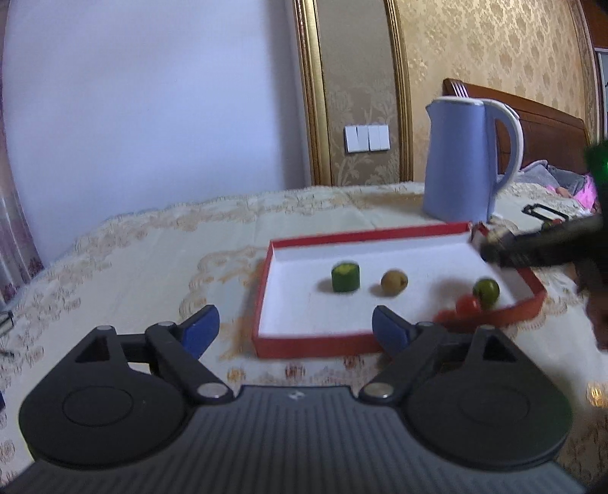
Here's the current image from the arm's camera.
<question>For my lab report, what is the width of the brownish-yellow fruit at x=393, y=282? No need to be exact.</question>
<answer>Approx. 31 mm</answer>
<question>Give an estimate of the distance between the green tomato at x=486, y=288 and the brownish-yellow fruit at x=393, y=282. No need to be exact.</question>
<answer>Approx. 107 mm</answer>
